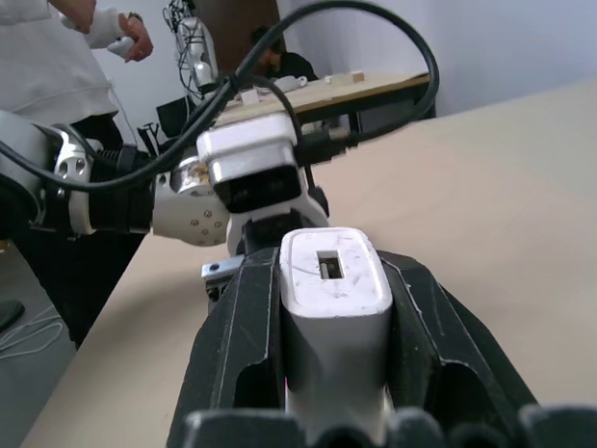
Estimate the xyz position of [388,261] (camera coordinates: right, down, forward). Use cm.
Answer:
(2.0, 0.8, 8.5)

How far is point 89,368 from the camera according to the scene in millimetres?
263

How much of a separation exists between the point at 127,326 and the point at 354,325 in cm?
27.8

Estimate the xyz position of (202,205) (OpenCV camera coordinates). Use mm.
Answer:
(-73, -14, 288)

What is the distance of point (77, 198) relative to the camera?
26.0 centimetres

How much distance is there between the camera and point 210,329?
63mm

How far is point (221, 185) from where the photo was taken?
0.608 feet

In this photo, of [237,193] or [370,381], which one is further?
[237,193]

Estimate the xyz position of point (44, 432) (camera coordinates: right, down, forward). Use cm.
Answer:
(-14.9, 12.3, 22.0)

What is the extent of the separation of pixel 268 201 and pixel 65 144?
0.534ft

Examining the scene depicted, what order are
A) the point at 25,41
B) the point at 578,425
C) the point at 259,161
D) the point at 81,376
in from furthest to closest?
the point at 25,41, the point at 81,376, the point at 259,161, the point at 578,425

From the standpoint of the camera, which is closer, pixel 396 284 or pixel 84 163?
pixel 396 284

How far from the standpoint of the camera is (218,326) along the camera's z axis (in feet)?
0.207

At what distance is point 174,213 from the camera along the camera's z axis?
287mm

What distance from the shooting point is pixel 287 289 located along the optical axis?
0.250 ft

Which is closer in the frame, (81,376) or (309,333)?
(309,333)

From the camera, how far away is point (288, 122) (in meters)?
0.187

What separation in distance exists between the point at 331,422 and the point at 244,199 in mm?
139

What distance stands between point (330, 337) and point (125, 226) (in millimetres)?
257

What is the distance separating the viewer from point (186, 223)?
0.292 metres

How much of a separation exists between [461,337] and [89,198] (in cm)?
27.4

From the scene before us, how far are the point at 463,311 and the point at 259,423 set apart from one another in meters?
0.040

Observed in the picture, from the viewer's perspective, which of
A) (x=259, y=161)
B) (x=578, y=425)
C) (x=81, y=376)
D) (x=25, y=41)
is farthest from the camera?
(x=25, y=41)
